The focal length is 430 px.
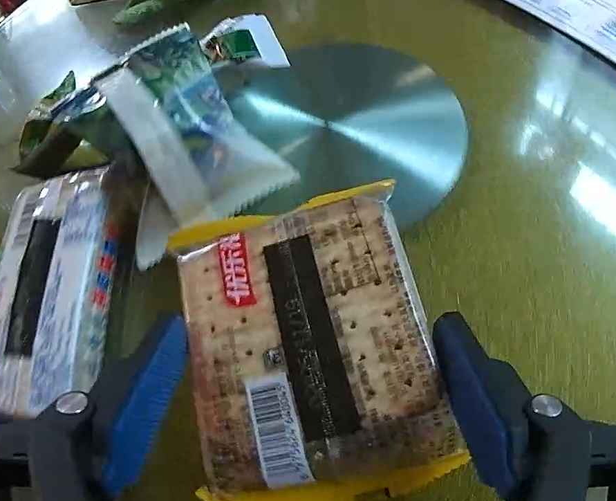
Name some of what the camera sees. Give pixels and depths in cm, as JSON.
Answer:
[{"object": "yellow-edged cracker pack", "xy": [312, 330], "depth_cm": 11.1}, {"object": "metal turntable disc", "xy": [360, 129], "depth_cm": 16.9}]

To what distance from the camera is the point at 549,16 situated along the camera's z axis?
185 mm

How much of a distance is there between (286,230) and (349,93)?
8.7 centimetres

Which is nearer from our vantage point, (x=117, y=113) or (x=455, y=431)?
(x=455, y=431)

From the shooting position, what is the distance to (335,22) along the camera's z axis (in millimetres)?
211

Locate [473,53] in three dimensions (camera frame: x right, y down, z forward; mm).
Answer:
(83, -96, 183)

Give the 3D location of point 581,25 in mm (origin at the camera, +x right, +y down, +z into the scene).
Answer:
(155, -122, 178)

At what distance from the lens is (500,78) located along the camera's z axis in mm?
173

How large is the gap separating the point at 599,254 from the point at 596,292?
0.050 ft

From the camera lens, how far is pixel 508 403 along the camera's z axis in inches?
2.93

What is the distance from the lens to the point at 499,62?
178mm

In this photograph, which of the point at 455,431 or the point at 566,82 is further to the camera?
the point at 566,82

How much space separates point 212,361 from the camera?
114 mm

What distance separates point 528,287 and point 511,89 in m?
0.095

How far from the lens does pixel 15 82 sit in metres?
0.271

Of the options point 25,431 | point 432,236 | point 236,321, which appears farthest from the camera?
point 432,236

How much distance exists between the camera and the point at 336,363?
0.106m

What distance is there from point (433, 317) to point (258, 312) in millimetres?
57
